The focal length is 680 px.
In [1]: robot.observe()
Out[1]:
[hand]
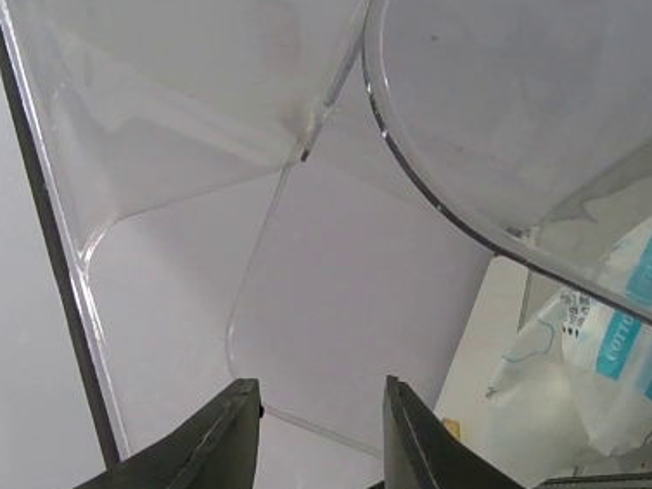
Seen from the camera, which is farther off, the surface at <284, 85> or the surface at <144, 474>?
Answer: the surface at <284, 85>
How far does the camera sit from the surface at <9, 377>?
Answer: 886 millimeters
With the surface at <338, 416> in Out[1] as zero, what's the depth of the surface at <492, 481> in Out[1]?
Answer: -883 millimeters
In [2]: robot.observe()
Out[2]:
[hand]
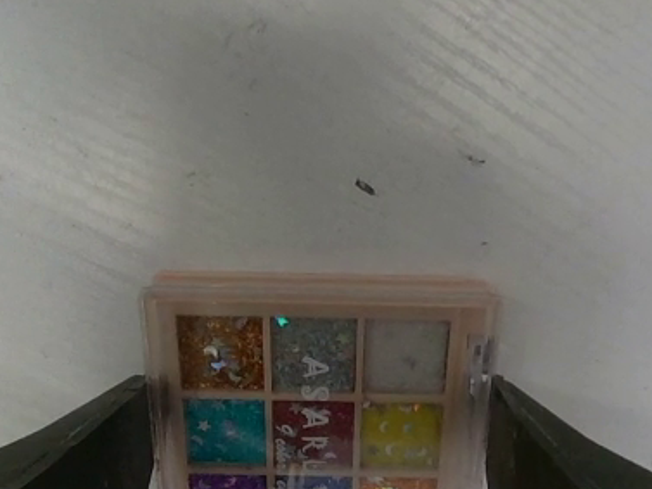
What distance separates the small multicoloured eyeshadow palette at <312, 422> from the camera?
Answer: 146 millimeters
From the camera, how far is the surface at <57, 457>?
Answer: 96 millimeters
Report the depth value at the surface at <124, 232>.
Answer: 138 millimeters
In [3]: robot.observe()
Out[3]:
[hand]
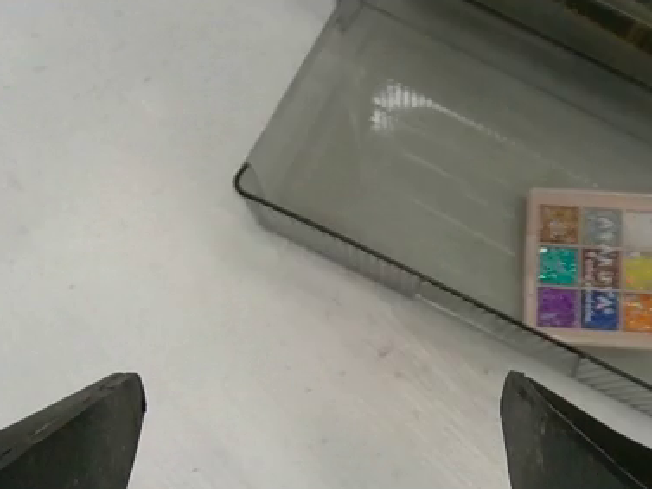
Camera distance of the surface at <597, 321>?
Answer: 295 millimeters
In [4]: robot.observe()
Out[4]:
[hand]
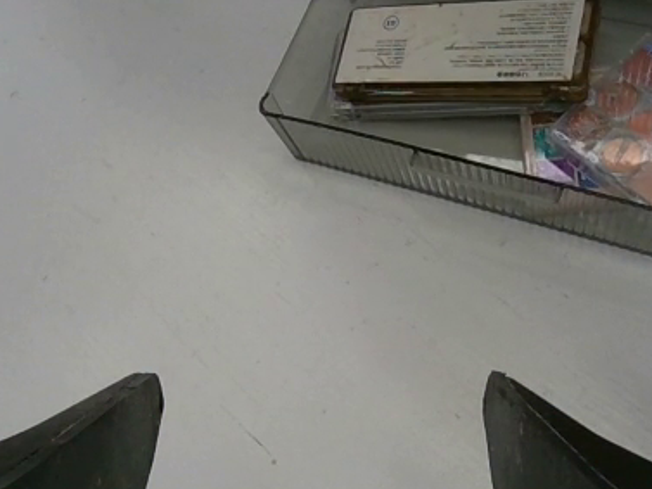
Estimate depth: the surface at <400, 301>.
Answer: 341 millimeters
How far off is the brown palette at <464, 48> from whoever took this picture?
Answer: 343 millimeters
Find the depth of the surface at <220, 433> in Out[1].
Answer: 106 millimeters
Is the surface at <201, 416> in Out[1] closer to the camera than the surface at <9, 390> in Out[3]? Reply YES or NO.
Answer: YES
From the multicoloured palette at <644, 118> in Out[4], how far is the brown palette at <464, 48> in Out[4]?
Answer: 92 millimeters
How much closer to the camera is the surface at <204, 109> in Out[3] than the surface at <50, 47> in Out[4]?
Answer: 135 millimeters
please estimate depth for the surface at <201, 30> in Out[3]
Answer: 359 millimeters
